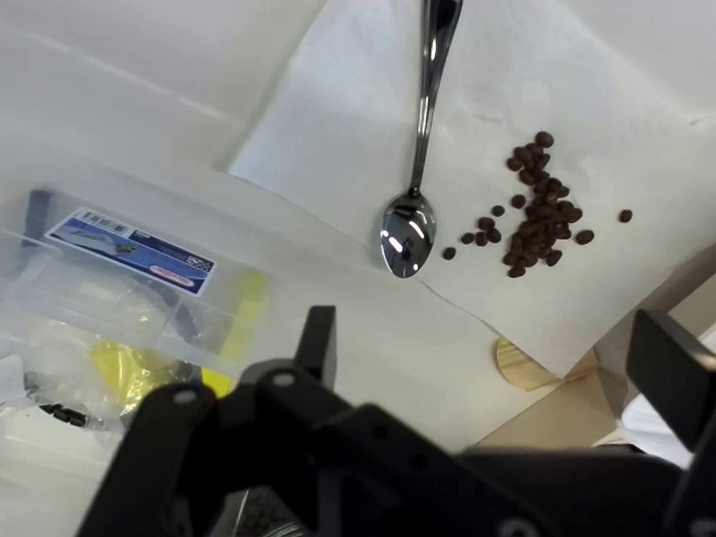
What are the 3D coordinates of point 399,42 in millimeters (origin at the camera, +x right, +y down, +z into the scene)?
(22, -118, 286)

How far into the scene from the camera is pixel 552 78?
291mm

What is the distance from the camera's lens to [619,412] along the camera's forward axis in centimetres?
36.0

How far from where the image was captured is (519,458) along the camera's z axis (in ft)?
0.31

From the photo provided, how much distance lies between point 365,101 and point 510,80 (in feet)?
0.26

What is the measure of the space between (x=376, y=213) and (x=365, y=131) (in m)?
0.06

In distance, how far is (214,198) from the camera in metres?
0.35

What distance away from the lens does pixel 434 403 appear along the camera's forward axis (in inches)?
17.93

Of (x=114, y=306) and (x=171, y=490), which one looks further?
(x=114, y=306)

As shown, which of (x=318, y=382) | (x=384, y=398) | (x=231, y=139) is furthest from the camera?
(x=384, y=398)

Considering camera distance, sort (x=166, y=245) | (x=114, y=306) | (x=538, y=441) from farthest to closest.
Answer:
(x=538, y=441)
(x=166, y=245)
(x=114, y=306)

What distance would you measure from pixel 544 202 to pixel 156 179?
0.24 m

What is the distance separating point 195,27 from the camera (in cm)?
28.9

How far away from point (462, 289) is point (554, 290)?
0.207 feet

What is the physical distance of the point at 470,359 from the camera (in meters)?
0.42

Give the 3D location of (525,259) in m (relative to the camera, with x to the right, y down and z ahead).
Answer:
(0.111, -0.006, 0.358)

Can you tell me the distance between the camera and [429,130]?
1.020ft

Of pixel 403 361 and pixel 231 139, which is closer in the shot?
pixel 231 139

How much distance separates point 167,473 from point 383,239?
26.8 cm

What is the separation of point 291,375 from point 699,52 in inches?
11.27

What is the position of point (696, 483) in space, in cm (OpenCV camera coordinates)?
(4.8, 3.0, 7.5)

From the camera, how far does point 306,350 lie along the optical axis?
0.427 feet

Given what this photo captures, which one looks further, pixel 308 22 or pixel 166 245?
pixel 166 245
